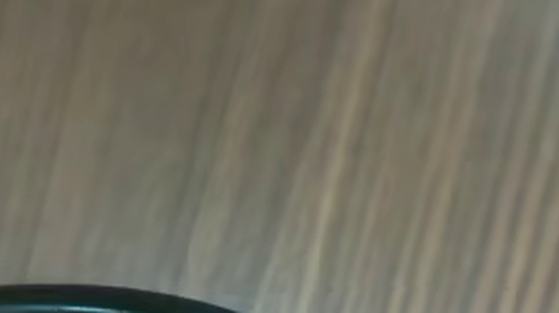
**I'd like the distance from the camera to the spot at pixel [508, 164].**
194mm.

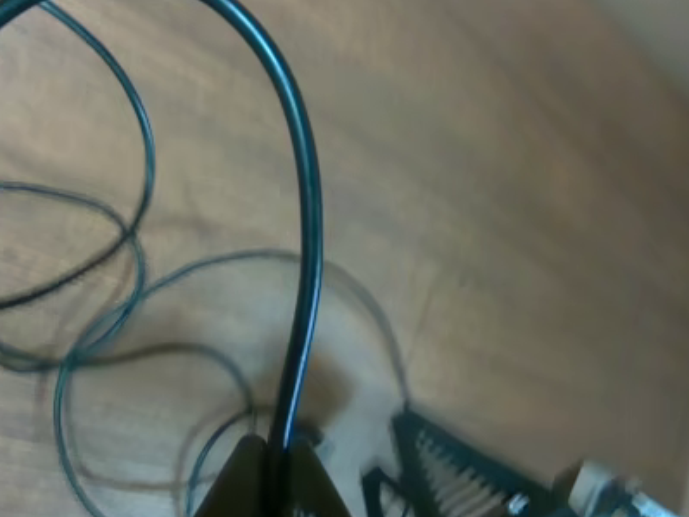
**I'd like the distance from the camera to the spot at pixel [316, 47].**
368mm.

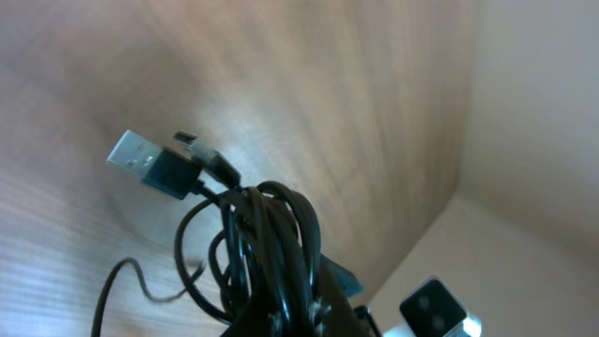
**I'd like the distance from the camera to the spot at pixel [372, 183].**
507mm.

